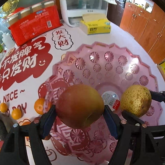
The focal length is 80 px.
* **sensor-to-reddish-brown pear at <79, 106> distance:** 8 cm
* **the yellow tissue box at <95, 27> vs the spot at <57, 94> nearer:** the spot at <57, 94>
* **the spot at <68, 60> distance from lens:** 16 cm
